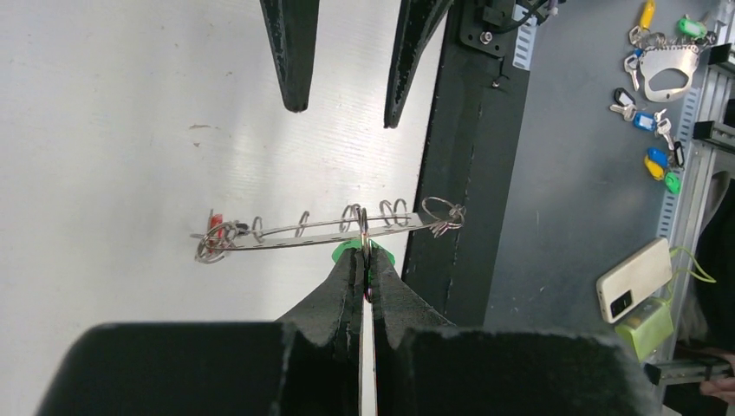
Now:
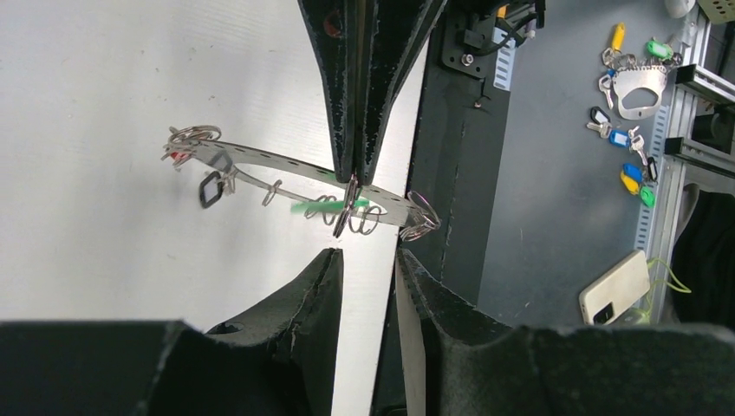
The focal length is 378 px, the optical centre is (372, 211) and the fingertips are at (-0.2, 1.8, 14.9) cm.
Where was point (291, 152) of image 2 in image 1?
[307, 130]
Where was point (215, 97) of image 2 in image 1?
[232, 73]
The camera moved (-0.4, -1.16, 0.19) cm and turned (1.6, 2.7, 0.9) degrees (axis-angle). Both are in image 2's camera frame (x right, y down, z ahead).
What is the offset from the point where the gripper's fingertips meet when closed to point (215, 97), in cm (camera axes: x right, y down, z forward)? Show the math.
In image 1: (232, 73)
Lens distortion: small
Without the rotation = (232, 73) rotated by (-1.6, -2.7, -0.9) degrees = (211, 85)
Disparity in y = 85 - 97 = -12 px
Pixels from centre = 85 - 211 = -126 px
Depth = (focal length * move down - pixels from centre * move ahead) / disparity = (378 * (-1.16) - (-126) * 0.19) / (-12) = (-438.48 - (-23.94)) / (-12) = -414.54 / (-12) = 34.5 cm
Right of the camera ≈ -14.5 cm
Down from the camera ≈ -10.5 cm
From the fingertips = (right, down, depth) - fingertips = (-14.5, -10.5, 34.5) - (-0.2, 1.8, 14.9) = (-14.3, -12.3, 19.6) cm
Would closing now pinch that exact spot? no
